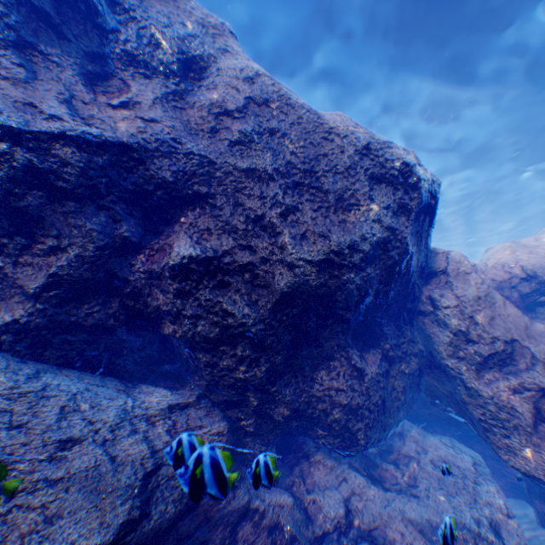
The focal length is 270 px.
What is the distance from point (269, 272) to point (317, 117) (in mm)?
2558

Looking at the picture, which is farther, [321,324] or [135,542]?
[321,324]

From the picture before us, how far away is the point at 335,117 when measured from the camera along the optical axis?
4.23 metres

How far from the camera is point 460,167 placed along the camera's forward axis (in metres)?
14.3

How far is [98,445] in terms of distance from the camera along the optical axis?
115 inches

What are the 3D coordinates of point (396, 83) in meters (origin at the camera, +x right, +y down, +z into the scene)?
(4.40, -6.69, 9.67)

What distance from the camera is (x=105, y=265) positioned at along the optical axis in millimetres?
3268

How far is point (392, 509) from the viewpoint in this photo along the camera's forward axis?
15.5 feet

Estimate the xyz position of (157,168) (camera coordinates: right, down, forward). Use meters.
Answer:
(-1.45, -1.31, 3.41)

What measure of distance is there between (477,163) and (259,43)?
40.4ft

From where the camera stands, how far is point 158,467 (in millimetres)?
3098

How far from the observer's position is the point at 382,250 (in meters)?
3.93

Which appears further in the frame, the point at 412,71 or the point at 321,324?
the point at 412,71

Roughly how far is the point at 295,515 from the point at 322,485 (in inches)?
27.7

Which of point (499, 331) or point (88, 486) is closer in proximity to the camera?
point (88, 486)

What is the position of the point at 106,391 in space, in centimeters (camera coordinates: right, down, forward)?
(-211, 151, 347)

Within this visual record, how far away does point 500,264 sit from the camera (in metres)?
6.60

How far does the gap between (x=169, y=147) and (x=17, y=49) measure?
1959 millimetres

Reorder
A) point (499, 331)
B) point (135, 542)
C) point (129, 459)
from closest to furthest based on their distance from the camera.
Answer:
point (135, 542) → point (129, 459) → point (499, 331)

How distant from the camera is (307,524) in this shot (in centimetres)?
440

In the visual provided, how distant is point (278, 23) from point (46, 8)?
660cm

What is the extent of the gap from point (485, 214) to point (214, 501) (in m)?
23.8

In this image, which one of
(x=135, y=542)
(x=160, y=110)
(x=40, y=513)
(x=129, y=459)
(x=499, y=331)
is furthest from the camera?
(x=499, y=331)
